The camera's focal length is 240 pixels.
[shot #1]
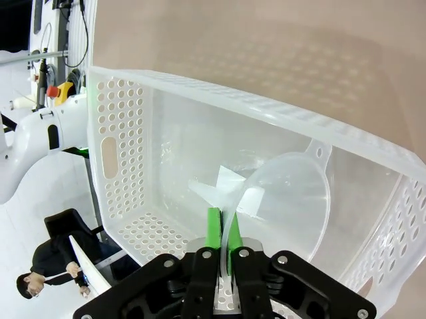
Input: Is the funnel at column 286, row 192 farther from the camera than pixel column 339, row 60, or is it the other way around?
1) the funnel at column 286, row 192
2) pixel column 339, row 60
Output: 1
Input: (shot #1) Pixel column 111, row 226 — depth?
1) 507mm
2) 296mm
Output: 2
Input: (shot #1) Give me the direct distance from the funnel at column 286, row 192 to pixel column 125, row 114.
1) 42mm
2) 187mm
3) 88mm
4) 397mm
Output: 2
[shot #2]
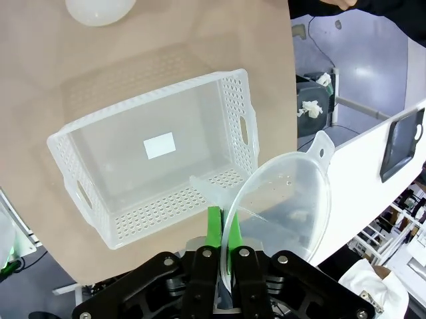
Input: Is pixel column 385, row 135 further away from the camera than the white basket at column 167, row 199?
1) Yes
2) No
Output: 1
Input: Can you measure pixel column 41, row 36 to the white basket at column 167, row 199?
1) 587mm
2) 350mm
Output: 2
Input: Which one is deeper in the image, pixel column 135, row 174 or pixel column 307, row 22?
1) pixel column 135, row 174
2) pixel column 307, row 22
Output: 2
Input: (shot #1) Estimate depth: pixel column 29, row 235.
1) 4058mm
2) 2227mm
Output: 2
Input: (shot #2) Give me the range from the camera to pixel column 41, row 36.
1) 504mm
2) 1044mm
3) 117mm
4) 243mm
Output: 4
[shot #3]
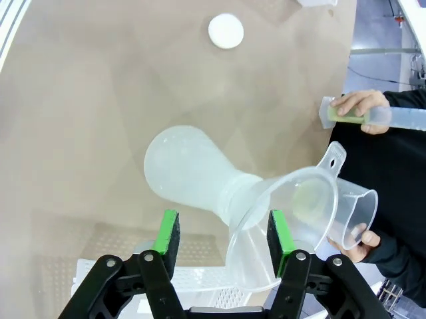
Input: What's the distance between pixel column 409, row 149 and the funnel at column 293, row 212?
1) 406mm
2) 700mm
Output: 1
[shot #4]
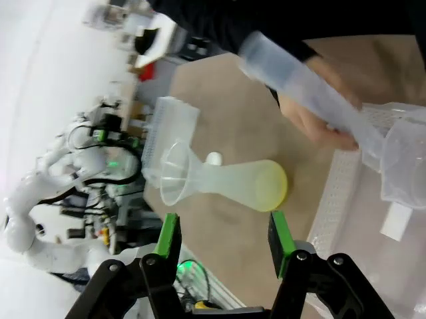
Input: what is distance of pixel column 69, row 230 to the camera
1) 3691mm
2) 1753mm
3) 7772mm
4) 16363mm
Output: 1
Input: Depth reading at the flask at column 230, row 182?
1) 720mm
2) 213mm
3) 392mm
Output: 3
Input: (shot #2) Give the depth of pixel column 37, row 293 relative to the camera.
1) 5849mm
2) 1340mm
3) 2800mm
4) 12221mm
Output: 2
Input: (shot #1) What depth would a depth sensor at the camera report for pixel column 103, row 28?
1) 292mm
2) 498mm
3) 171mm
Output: 1
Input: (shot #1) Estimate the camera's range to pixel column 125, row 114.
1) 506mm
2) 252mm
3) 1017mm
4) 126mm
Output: 2
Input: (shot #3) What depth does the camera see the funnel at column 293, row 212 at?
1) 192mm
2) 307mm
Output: 1
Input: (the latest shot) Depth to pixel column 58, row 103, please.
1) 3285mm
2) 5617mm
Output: 1
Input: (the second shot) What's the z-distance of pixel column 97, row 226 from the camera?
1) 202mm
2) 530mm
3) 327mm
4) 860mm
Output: 3
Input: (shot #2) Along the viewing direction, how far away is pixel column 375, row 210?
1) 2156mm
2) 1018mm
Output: 2
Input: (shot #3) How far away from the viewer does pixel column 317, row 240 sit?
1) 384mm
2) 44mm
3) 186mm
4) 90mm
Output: 3
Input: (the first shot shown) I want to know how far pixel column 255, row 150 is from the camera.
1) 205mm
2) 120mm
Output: 1
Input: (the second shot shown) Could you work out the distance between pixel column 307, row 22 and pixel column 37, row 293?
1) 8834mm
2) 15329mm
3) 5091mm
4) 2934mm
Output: 4
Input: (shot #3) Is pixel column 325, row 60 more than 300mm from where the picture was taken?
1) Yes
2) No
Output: 1
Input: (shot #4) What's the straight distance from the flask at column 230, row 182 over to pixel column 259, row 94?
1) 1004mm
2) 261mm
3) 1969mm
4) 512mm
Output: 2
